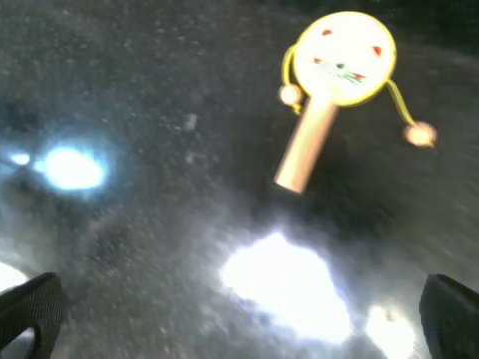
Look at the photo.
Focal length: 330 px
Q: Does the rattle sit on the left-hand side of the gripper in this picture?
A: No
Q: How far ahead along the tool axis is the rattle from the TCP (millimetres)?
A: 113mm
